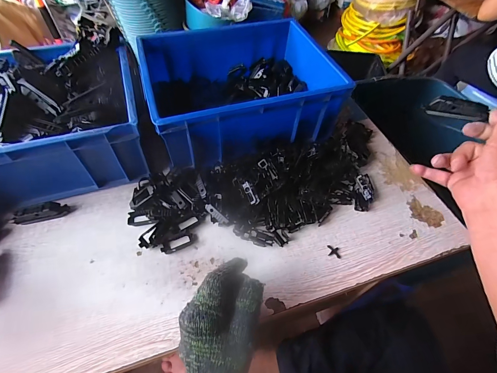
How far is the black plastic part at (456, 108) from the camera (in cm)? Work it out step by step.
Opposite edges: (423, 107), (488, 118)
Physical span ≈ 8.9 cm
Span in the image = √((488 - 423)² + (118 - 107)²) = 66 px
Focal length ≈ 270 px
Distance = focal length × physical span / span in the image = 270 × 8.9 / 66 = 36.4 cm
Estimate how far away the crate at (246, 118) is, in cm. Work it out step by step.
Opposite edges: (147, 103), (351, 79)
Physical span ≈ 40.8 cm
Span in the image = √((351 - 147)² + (103 - 79)²) = 205 px
Distance = focal length × physical span / span in the image = 270 × 40.8 / 205 = 53.7 cm
